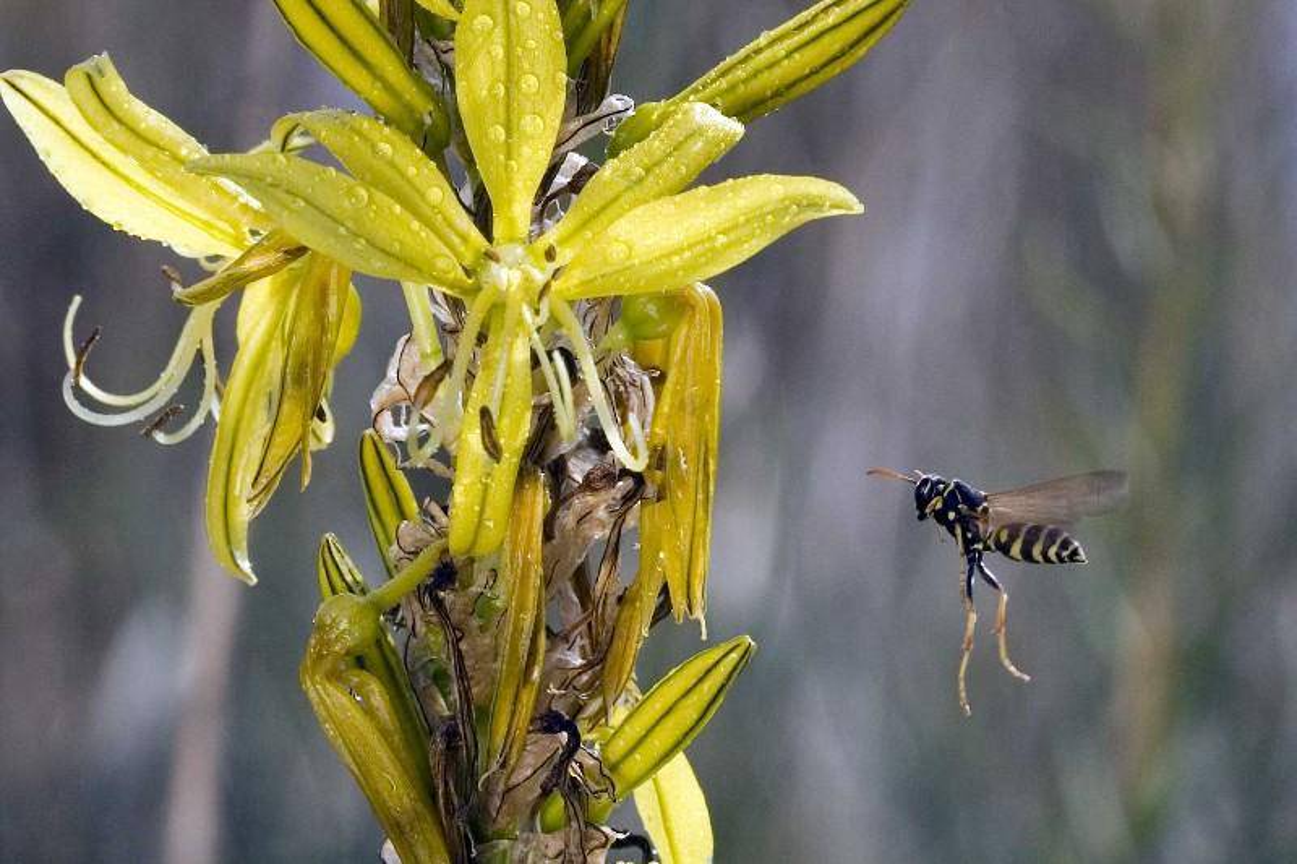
Lengthwise, the flower petal @ (686, 454) comes in at around 2.6cm.
A grasp on the stamen @ (599, 389) requires a jaw opening of about 0.1cm.
The physical width of the flower petal @ (686, 454) comes out to 0.5cm.
